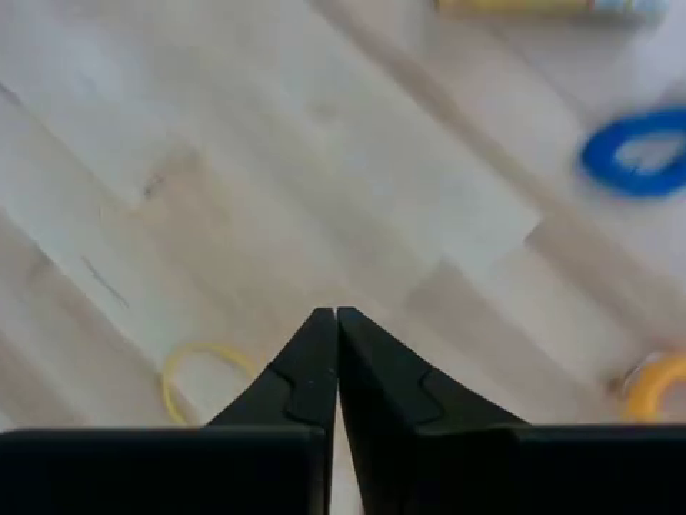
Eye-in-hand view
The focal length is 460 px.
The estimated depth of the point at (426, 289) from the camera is 0.222 m.
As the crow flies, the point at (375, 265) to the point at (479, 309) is 0.052 m.
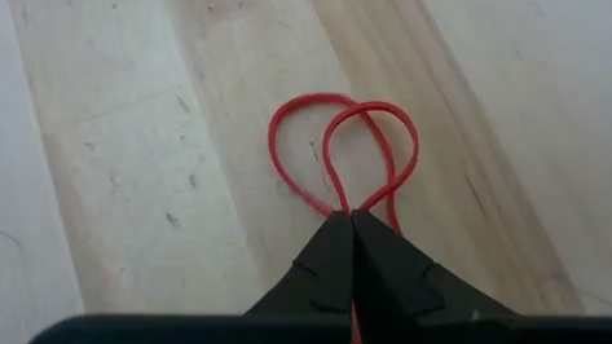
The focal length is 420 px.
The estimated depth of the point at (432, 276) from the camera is 0.070 m.
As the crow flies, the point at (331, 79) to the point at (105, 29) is 0.071 m.
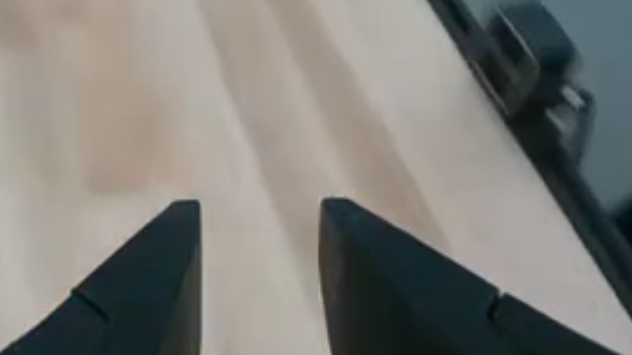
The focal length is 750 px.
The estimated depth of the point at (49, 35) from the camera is 0.447 m.
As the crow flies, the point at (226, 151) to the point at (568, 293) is 0.183 m.
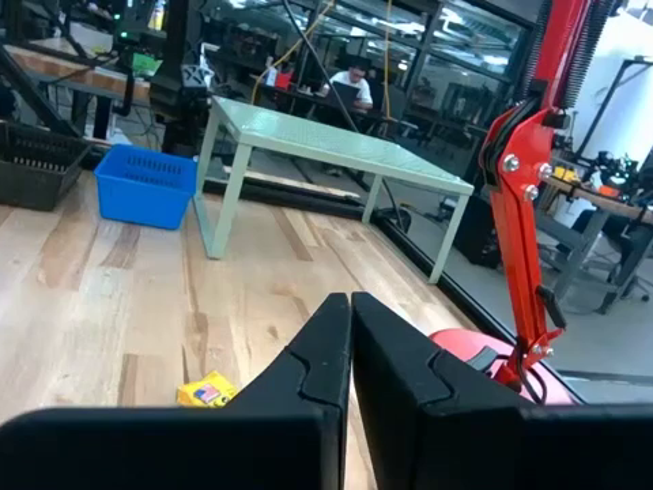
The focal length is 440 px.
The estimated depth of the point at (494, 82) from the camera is 4.689 m.
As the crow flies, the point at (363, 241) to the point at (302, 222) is 0.104 m.
